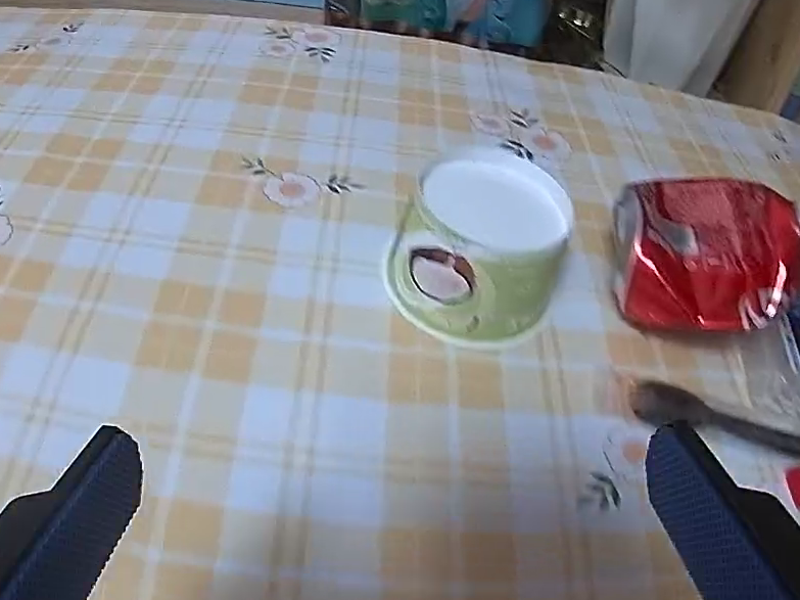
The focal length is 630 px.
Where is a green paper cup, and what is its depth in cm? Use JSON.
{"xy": [475, 257], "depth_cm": 25.1}
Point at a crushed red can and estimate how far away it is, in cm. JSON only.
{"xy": [708, 252], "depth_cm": 28.2}
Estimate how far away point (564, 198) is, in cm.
27.8
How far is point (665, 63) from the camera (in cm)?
54.7
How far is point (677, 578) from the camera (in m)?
0.202
